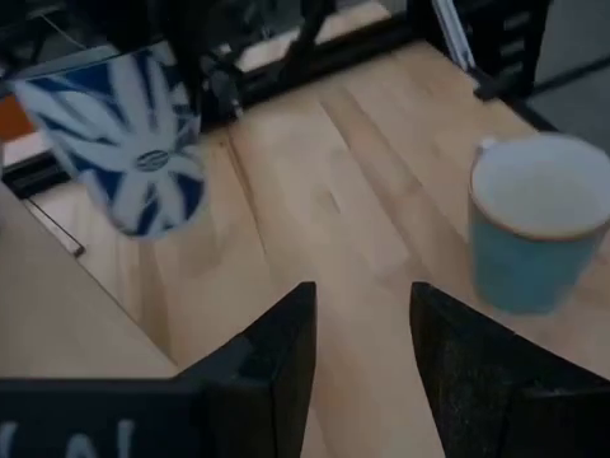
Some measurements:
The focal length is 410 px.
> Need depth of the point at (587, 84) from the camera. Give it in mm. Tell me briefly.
Along the camera's viewing axis, the point at (587, 84) is 1728 mm out.
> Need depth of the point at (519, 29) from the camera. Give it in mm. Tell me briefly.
Along the camera's viewing axis, the point at (519, 29) is 658 mm out.
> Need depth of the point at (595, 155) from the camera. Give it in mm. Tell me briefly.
Along the camera's viewing axis, the point at (595, 155) is 262 mm out.
